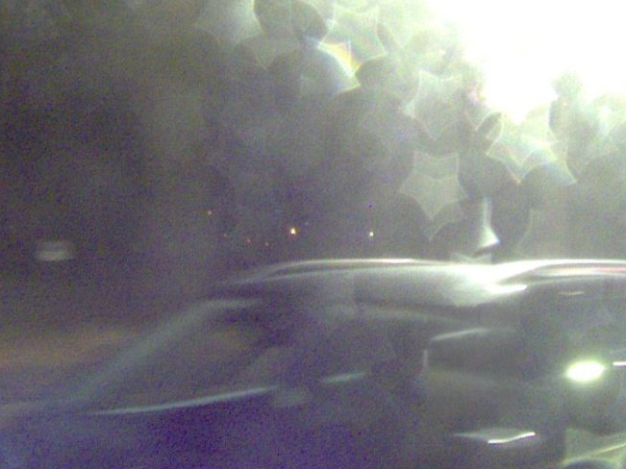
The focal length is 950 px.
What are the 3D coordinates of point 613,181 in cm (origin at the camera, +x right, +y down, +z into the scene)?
(985, -167, 3124)

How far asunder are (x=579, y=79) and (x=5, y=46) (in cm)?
1067

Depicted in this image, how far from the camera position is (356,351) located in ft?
12.3

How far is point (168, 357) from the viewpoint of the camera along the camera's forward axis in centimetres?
319

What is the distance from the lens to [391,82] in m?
30.7

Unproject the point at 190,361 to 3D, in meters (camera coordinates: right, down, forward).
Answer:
(-0.42, 0.43, 3.29)

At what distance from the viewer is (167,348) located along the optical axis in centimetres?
334

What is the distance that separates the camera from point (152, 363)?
3.28 metres

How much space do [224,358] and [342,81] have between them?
2493 centimetres

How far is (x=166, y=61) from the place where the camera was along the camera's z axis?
9.51m

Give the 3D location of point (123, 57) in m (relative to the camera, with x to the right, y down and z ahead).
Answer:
(-2.02, -1.80, 10.27)

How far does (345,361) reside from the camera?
12.6 ft

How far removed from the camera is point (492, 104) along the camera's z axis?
34837 millimetres

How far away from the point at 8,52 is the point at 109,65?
4.90 ft

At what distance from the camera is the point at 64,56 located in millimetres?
10607
